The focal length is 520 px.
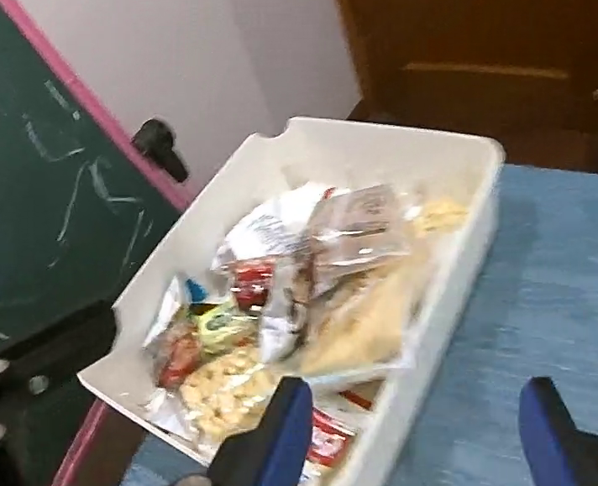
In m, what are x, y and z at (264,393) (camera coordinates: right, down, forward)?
(-0.027, 0.108, 0.364)

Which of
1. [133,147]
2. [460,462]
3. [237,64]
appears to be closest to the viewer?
[460,462]

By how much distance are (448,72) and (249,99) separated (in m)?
0.67

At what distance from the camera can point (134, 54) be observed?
0.97m

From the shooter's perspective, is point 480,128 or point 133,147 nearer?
point 133,147

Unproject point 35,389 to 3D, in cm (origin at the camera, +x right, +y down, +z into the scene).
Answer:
(-7.0, 3.6, 11.7)

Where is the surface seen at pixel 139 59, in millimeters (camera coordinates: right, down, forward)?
(-344, -371, 981)

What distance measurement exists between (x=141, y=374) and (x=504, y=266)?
0.33m

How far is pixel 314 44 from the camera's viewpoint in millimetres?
1470

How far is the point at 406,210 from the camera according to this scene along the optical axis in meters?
0.49

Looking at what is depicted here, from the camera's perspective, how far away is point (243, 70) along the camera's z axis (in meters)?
1.25

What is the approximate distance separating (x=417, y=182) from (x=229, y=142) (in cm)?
87.0

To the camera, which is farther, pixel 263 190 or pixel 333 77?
pixel 333 77

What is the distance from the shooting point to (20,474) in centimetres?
8.7

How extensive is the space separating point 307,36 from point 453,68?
0.47 meters

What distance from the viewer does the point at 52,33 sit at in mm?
800

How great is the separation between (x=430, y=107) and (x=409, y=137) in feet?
4.39

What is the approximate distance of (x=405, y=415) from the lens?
0.31 metres

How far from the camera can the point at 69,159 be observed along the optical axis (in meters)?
0.65

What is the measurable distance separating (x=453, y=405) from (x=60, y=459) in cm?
53.6

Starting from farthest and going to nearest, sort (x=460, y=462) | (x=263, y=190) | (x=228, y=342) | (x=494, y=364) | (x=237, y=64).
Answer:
(x=237, y=64), (x=263, y=190), (x=228, y=342), (x=494, y=364), (x=460, y=462)

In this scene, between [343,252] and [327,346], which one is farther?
[343,252]

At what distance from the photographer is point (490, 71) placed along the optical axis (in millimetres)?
1452
